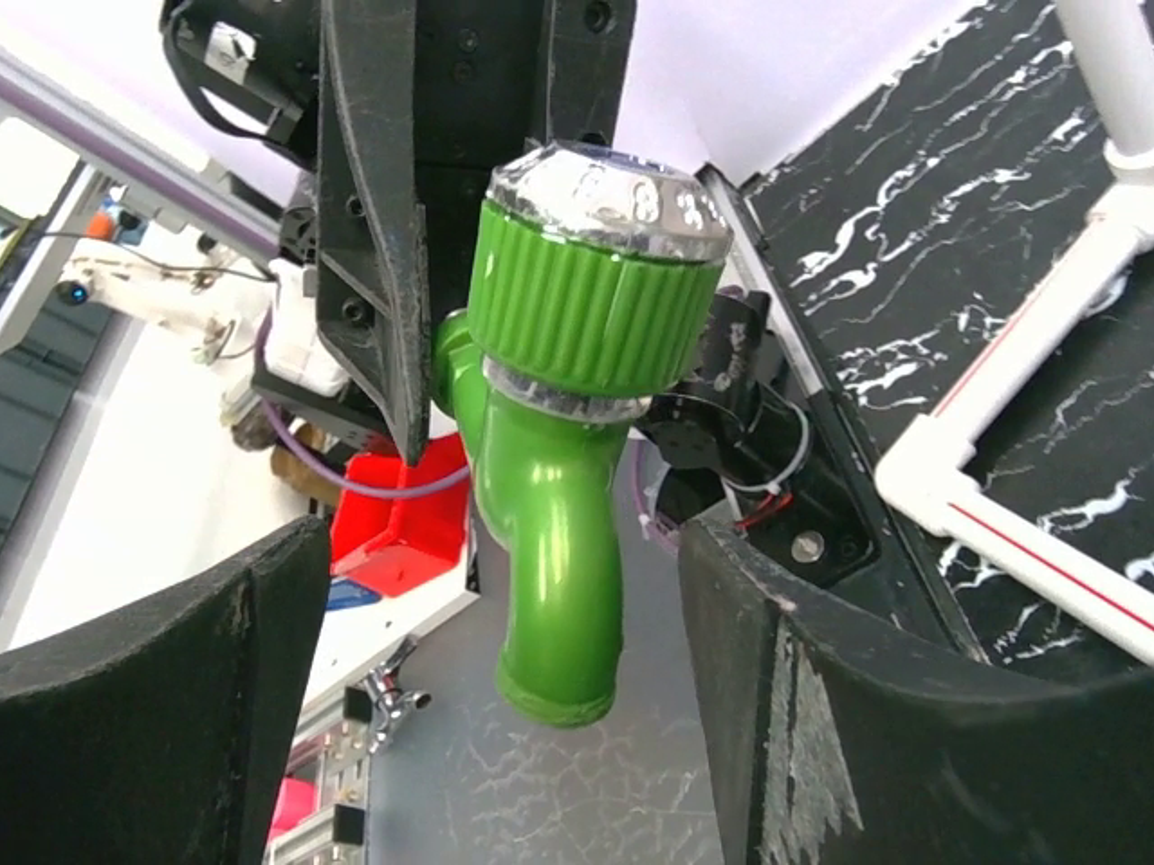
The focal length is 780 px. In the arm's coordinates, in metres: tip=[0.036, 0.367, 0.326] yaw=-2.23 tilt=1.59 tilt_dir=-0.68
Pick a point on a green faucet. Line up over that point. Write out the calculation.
Green faucet: pixel (570, 341)
Where the gripper would land: (1075, 832)
Error right in the image ≈ 0.044 m (measured parallel to the ground, though from here the point appears left of the landing spot)
Error up in the image ≈ -0.003 m
Image right, in the arm's axes = (cos(yaw), sin(yaw)) = (cos(-2.23), sin(-2.23)) = (-0.612, -0.790)
Image up, in the arm's axes = (-sin(yaw), cos(yaw)) = (0.790, -0.612)
Move = error right × image right + error up × image up = 0.044 × (-0.612, -0.790) + (-0.003) × (0.790, -0.612) = (-0.029, -0.033) m
New position = tip + move = (0.036, 0.367) + (-0.029, -0.033) = (0.007, 0.334) m
Length of the move = √((-0.029)² + (-0.033)²) = 0.044 m
Lined up already (within 0.02 m)? 0.044 ≥ 0.02, so no
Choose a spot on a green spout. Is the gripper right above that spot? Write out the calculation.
Green spout: pixel (543, 458)
Where the gripper would land: (1075, 832)
Error right in the image ≈ 0.026 m (measured parallel to the ground, though from here the point appears left of the landing spot)
Error up in the image ≈ -0.006 m (measured parallel to the ground, though from here the point appears above the landing spot)
Image right, in the arm's axes = (cos(yaw), sin(yaw)) = (cos(-2.23), sin(-2.23)) = (-0.612, -0.790)
Image up, in the arm's axes = (-sin(yaw), cos(yaw)) = (0.790, -0.612)
Move = error right × image right + error up × image up = 0.026 × (-0.612, -0.790) + (-0.006) × (0.790, -0.612) = (-0.021, -0.017) m
New position = tip + move = (0.036, 0.367) + (-0.021, -0.017) = (0.015, 0.350) m
Length of the move = √((-0.021)² + (-0.017)²) = 0.027 m
Lined up (within 0.02 m)? 0.027 ≥ 0.02, so no
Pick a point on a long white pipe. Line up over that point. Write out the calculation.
Long white pipe: pixel (1133, 72)
Where the gripper would land: (1075, 832)
Error right in the image ≈ 0.169 m
Error up in the image ≈ 0.249 m
Image right, in the arm's axes = (cos(yaw), sin(yaw)) = (cos(-2.23), sin(-2.23)) = (-0.612, -0.790)
Image up, in the arm's axes = (-sin(yaw), cos(yaw)) = (0.790, -0.612)
Move = error right × image right + error up × image up = 0.169 × (-0.612, -0.790) + 0.249 × (0.790, -0.612) = (0.093, -0.286) m
New position = tip + move = (0.036, 0.367) + (0.093, -0.286) = (0.129, 0.081) m
Length of the move = √(0.093² + (-0.286)²) = 0.301 m
Lined up already (within 0.02 m)? 0.301 ≥ 0.02, so no
